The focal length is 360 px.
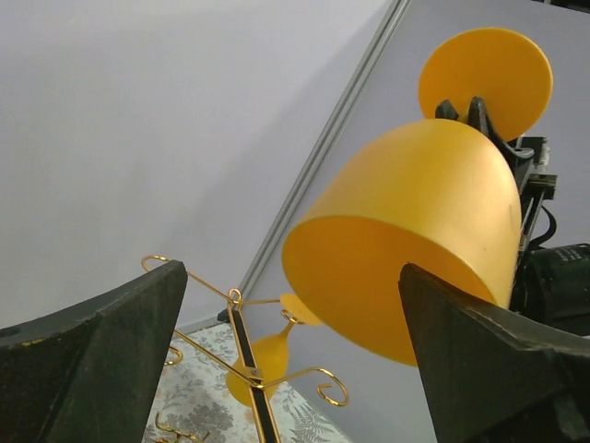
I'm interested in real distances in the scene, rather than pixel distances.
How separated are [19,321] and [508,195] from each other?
0.616 m

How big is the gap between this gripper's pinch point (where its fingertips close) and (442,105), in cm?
11.9

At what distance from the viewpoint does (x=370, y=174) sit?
12.4cm

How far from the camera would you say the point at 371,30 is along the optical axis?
2.610ft

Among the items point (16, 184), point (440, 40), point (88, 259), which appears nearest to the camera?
point (16, 184)

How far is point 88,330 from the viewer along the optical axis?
0.269 feet

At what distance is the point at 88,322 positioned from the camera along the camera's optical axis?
0.084 meters

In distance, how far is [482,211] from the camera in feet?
0.377

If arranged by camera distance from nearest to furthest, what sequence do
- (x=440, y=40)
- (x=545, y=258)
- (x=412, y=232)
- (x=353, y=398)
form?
(x=412, y=232)
(x=545, y=258)
(x=440, y=40)
(x=353, y=398)

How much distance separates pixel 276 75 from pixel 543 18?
0.513 m

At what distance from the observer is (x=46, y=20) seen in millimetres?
343

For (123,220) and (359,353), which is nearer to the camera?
(123,220)

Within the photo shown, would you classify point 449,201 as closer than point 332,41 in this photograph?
Yes

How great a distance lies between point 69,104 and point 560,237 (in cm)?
78.4

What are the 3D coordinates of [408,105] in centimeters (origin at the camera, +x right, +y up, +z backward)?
(24.5, 26.6, -78.5)

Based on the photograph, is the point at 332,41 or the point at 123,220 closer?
the point at 123,220

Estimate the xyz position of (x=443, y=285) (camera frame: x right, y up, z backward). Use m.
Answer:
(0.048, -0.019, -0.116)

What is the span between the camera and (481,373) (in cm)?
8.5

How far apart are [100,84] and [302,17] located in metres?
0.367

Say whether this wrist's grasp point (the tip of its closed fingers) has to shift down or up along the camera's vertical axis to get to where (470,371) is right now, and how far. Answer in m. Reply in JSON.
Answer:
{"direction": "down", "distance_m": 0.018}

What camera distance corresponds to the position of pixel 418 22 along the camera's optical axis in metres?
0.779

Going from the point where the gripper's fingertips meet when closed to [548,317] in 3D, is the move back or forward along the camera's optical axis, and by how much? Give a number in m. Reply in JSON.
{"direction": "forward", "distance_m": 0.124}

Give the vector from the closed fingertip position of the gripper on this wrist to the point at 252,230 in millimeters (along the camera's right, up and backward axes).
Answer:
(-104, 10, -709)

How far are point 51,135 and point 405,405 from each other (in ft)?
2.666

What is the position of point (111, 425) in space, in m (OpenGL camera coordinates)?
(-0.049, -0.052, -0.093)

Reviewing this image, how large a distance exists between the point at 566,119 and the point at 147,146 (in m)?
0.716

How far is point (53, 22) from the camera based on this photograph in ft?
1.141
